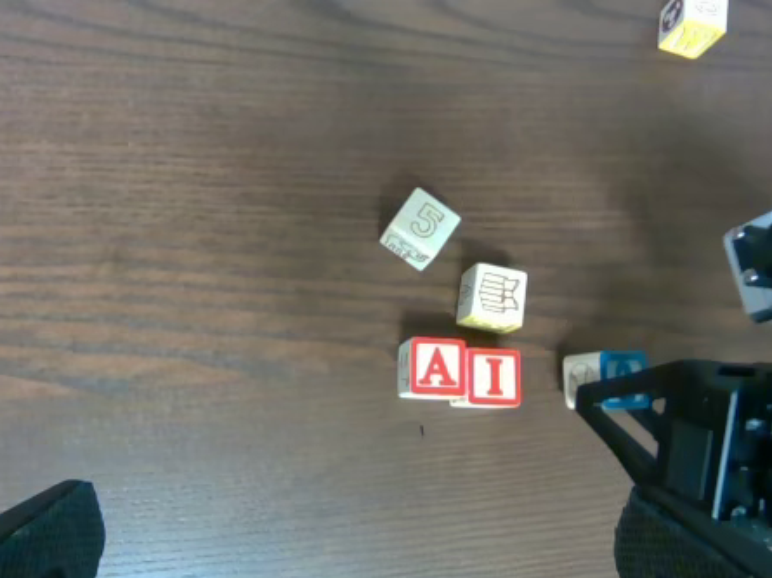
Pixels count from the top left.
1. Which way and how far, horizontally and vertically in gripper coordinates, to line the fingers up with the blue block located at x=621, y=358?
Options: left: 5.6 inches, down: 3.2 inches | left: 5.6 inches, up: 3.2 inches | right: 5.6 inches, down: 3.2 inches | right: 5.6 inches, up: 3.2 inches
right: 5.6 inches, down: 3.2 inches
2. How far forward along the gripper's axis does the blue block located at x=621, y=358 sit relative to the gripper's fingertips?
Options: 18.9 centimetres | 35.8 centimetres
18.9 centimetres
